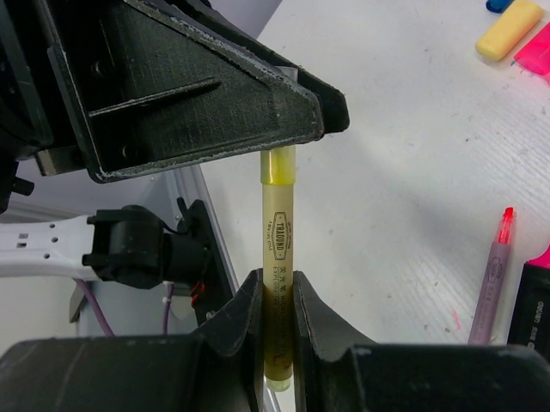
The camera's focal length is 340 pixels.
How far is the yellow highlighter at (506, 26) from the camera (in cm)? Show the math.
Physical size ~ 2.2 cm
Opposite edges: (498, 19), (519, 39)
Size in pixels = sqrt((519 - 498)**2 + (39 - 19)**2) = 29 px
Depth = focal length * physical size / size in pixels = 340 * 2.2 / 29 = 25.8 cm
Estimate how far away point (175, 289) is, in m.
0.513
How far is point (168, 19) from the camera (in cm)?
10.7
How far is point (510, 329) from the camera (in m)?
0.208
